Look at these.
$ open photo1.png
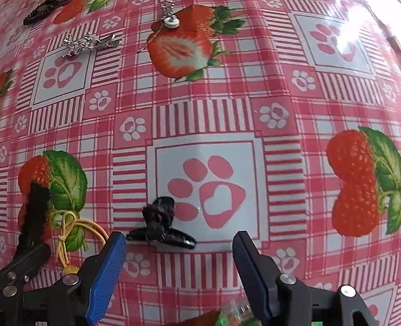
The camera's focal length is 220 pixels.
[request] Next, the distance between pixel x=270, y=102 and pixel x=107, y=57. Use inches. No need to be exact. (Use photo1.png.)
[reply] 5 inches
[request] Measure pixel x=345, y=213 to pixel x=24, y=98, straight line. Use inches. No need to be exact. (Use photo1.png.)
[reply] 12 inches
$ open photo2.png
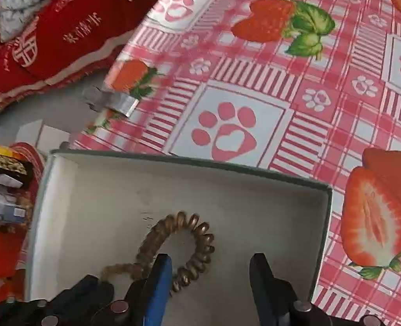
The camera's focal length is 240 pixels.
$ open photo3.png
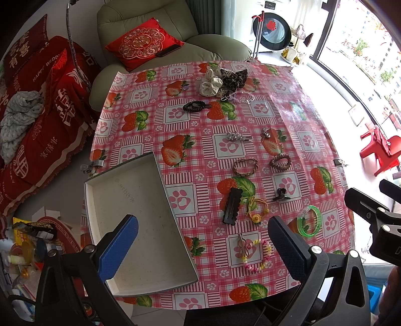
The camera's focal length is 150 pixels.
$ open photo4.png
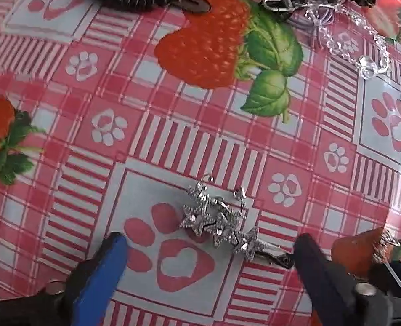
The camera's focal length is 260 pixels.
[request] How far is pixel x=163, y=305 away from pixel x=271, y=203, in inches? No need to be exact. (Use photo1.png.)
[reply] 4 inches
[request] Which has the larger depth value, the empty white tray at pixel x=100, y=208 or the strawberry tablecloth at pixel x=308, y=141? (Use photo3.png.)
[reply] the strawberry tablecloth
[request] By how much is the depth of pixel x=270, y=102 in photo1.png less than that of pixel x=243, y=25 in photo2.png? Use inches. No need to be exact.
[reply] 2 inches
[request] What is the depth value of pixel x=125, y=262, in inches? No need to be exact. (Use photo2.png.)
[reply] 6 inches
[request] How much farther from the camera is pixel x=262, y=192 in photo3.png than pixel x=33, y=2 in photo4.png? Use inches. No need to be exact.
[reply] 8 inches
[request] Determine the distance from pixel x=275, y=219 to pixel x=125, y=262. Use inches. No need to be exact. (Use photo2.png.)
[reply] 4 inches
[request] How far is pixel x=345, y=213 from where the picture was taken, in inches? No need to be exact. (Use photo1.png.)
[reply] 5 inches
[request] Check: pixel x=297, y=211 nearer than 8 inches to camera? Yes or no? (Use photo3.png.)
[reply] no
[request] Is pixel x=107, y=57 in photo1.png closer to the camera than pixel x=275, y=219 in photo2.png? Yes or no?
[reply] no
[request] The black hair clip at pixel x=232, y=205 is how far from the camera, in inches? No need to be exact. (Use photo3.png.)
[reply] 12 inches
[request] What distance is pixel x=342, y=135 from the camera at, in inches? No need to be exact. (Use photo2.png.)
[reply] 5 inches
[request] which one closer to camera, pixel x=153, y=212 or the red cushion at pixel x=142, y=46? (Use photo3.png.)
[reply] pixel x=153, y=212
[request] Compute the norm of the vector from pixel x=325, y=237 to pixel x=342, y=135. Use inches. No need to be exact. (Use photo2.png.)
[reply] 3 inches
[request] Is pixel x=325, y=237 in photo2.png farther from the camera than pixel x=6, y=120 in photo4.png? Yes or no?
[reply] no
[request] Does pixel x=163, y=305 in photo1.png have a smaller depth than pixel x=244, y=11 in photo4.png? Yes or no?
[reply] yes
